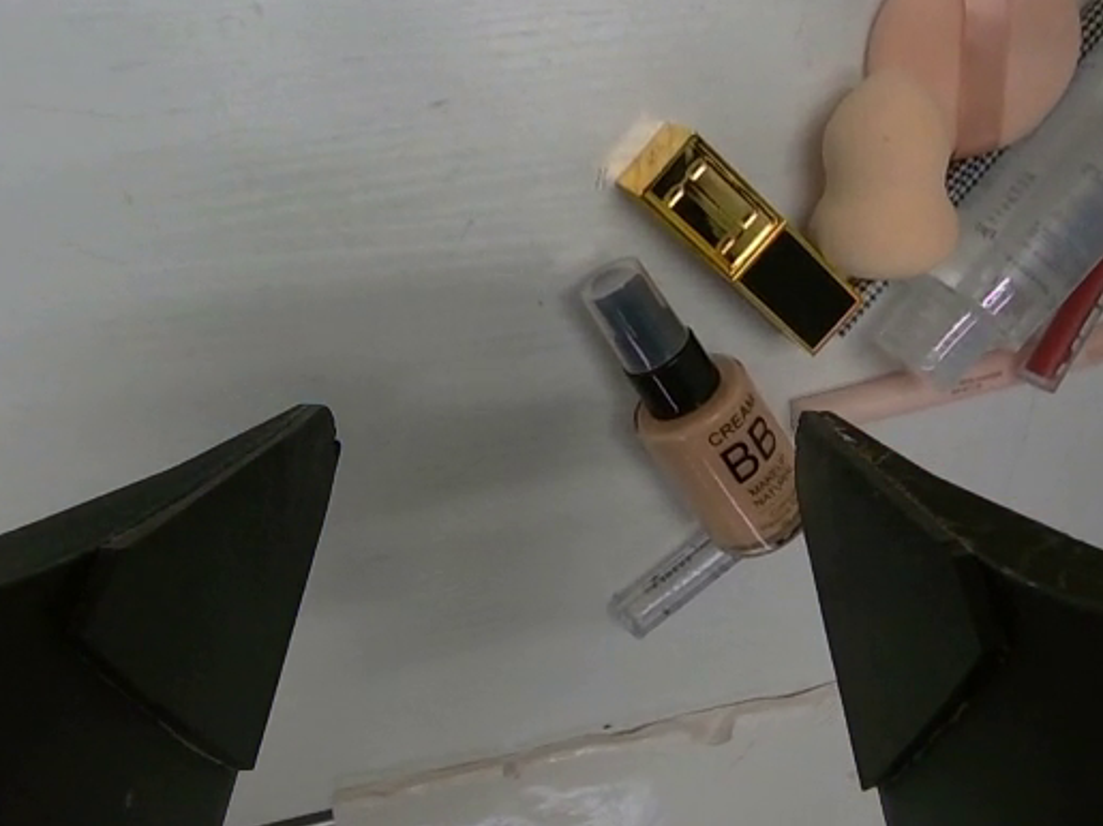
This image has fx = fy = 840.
<question>In a NumPy image array indexed as img[row, col] with row 0 at the top, is the row index of the foundation bottle at (712,444) larger than that of the gold lipstick?</question>
<answer>yes</answer>
<question>To swap the places of the foundation bottle at (712,444) and the peach egg-shaped sponge, which way in the image must the peach egg-shaped sponge move, left or right?</question>
<answer>left</answer>
<question>If someone blew on the peach egg-shaped sponge from the side facing the middle of the photo, which way would it drift in the image, left or right?</question>
<answer>right</answer>
<question>Rotate this image 180 degrees: would the foundation bottle at (712,444) then appear lower than the gold lipstick?</question>
<answer>no</answer>
<question>With the camera turning leftward, would whatever is at the centre of the current view leave the shot later or earlier than the gold lipstick?</question>
<answer>later</answer>
